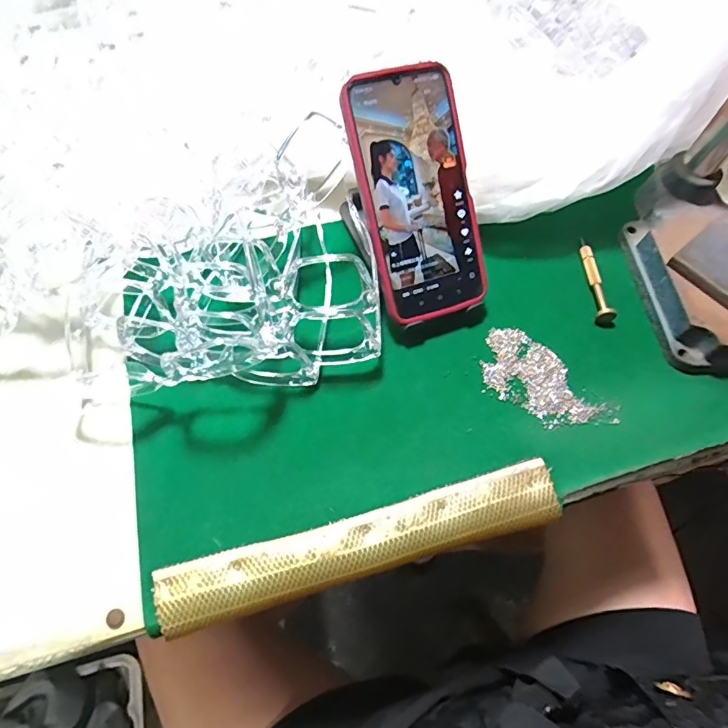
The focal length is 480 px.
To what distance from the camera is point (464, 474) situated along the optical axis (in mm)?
325

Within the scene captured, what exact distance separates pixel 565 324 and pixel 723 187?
25.5cm

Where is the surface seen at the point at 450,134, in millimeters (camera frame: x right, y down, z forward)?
(62, -163, 339)

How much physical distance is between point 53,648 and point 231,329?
21.5 centimetres

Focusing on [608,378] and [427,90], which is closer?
[427,90]

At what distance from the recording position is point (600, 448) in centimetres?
33.2

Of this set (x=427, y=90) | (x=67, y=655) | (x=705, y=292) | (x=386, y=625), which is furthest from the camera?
(x=386, y=625)

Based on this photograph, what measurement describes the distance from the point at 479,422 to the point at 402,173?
0.605ft

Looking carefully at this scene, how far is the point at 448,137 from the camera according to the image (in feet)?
1.112

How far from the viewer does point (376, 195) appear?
1.091 feet

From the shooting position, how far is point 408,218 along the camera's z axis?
1.123 ft

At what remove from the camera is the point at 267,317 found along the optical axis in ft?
1.102

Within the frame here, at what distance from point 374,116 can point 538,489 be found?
274mm

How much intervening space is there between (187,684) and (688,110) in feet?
2.030

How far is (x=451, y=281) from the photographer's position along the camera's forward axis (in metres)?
0.360

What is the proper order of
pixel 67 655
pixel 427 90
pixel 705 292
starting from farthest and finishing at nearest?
pixel 705 292, pixel 427 90, pixel 67 655

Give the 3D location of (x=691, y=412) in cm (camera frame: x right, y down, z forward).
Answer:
(24.1, 3.6, 35.2)

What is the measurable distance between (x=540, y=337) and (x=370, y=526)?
0.656ft

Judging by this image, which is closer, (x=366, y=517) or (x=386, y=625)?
(x=366, y=517)

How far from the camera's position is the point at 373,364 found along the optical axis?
358 millimetres

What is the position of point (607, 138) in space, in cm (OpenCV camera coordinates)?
(25.2, -23.4, 49.4)

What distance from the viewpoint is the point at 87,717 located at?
2.057ft

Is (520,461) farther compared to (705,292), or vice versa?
(705,292)
